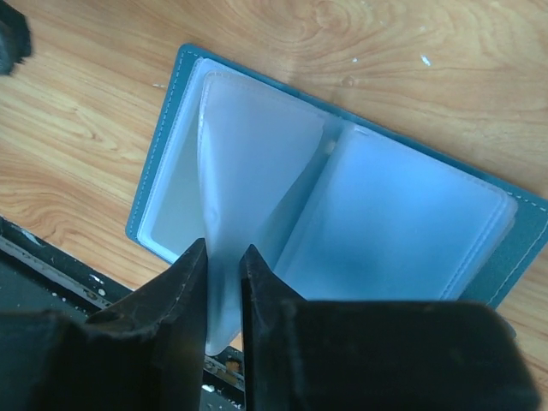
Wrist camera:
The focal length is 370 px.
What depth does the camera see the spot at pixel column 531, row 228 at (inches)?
~6 inches
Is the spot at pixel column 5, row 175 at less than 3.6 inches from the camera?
No
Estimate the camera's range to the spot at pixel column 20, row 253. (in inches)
~10 inches
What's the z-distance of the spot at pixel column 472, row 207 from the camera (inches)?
~5 inches
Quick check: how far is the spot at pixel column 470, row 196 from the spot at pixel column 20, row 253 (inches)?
~11 inches
